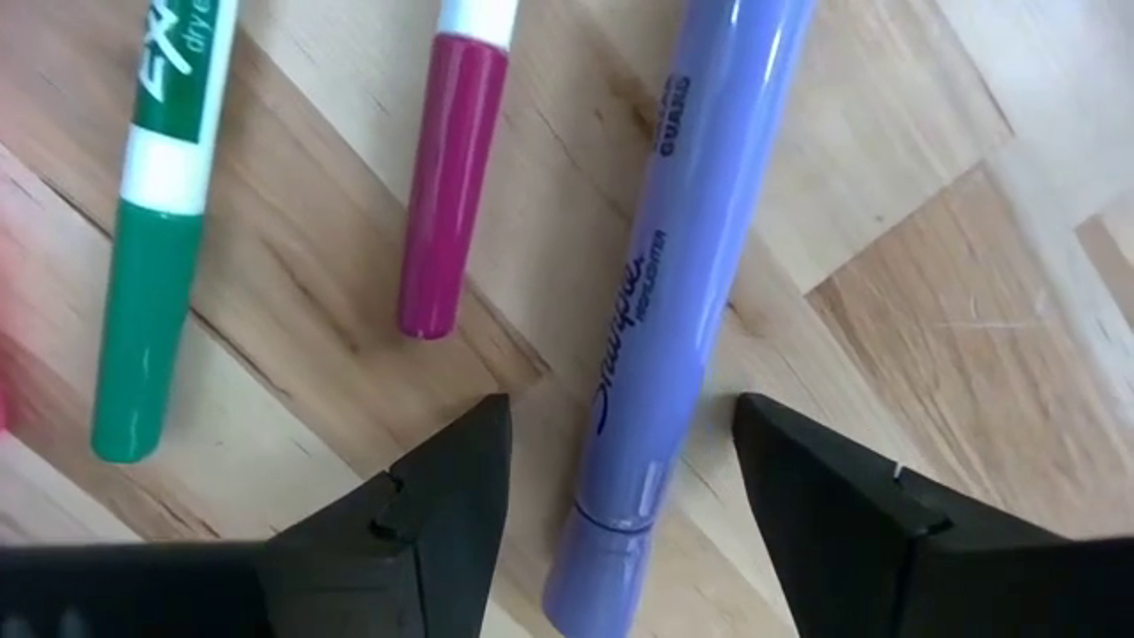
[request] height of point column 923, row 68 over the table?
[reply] It's 0.000 m up.
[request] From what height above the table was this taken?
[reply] It's 0.093 m up.
